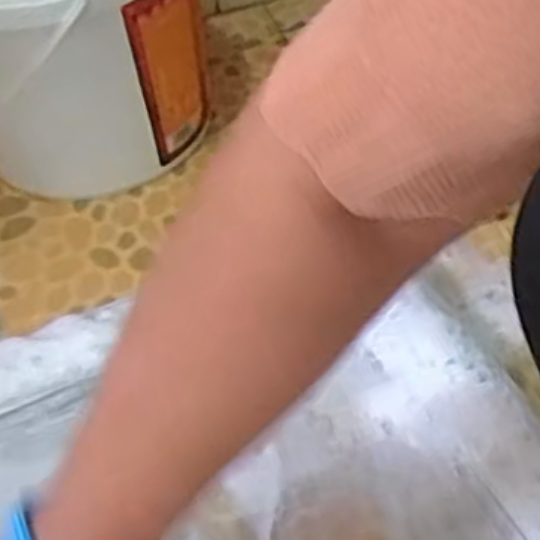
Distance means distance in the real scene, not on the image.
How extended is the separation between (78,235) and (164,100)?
118mm

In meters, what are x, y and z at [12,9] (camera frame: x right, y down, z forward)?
(-0.162, -0.164, 0.586)

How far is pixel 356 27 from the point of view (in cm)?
25.0

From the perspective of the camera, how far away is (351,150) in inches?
10.36

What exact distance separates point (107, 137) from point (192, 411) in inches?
15.37

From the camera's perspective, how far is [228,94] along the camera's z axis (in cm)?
79.0

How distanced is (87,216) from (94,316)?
136 millimetres

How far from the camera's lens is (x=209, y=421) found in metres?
0.327

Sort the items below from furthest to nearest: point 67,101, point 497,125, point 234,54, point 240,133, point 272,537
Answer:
point 234,54 → point 67,101 → point 272,537 → point 240,133 → point 497,125

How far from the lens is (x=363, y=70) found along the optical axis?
0.252 m

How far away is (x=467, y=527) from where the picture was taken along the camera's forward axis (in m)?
0.499

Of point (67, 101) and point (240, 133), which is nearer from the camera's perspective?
point (240, 133)

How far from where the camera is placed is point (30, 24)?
59.2 centimetres

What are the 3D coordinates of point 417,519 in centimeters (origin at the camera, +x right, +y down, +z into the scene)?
(7.8, 13.3, 51.4)

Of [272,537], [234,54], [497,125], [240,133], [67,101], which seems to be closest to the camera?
[497,125]

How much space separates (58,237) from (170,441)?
0.397 meters

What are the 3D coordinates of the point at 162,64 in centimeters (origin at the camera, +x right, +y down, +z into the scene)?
(-7.6, -14.6, 66.5)

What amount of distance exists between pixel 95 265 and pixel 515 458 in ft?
1.049

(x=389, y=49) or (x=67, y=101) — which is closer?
(x=389, y=49)

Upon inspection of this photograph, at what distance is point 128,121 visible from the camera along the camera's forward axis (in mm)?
674

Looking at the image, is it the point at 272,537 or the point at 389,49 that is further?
the point at 272,537

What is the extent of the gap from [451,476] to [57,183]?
0.350 meters

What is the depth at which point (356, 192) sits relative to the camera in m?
0.270
